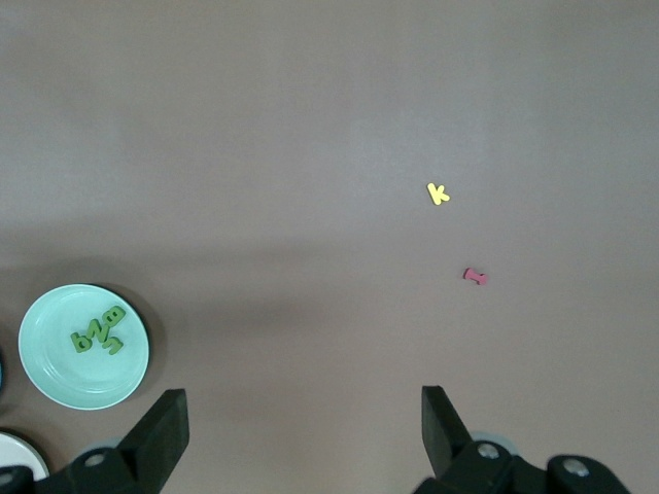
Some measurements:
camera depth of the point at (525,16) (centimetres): 55.6
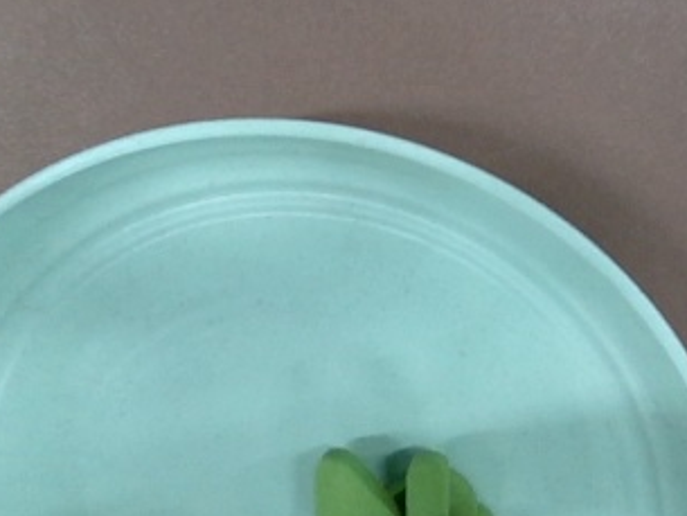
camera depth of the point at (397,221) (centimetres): 18.6
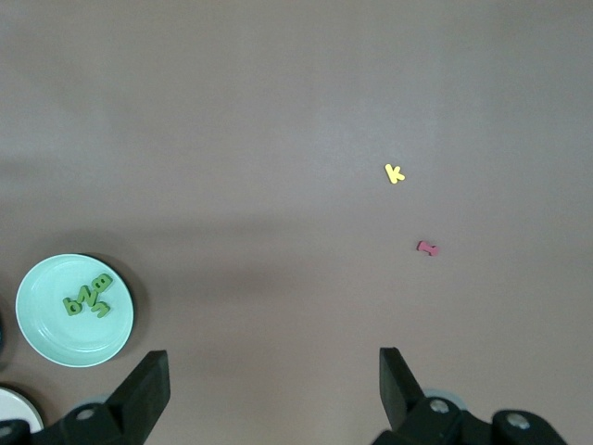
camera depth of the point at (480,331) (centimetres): 61.8
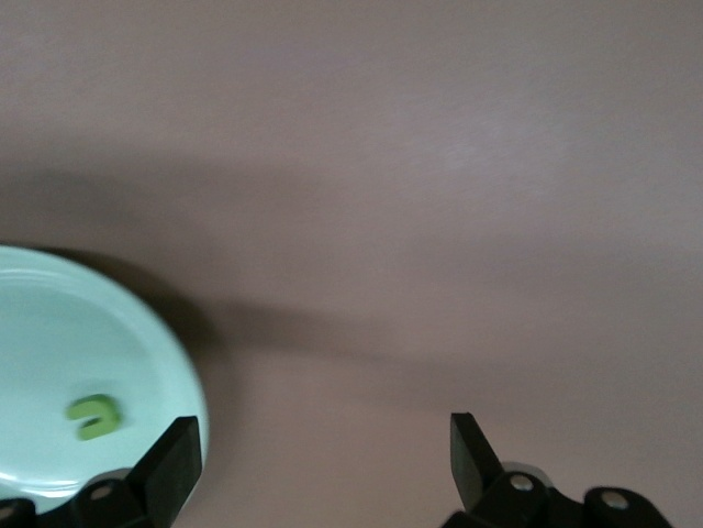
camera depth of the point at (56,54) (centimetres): 20.7
